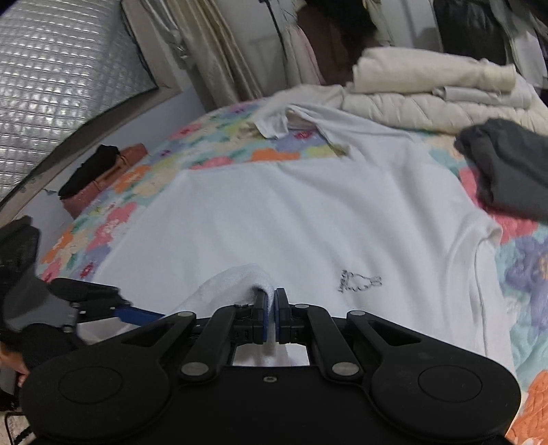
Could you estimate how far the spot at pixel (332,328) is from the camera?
It's roughly 7.9 cm from the lens.
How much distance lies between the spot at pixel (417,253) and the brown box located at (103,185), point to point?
About 104.4 cm, straight-line.
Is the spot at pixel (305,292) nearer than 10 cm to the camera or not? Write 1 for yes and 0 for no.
0
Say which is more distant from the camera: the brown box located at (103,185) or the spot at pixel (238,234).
Looks like the brown box located at (103,185).
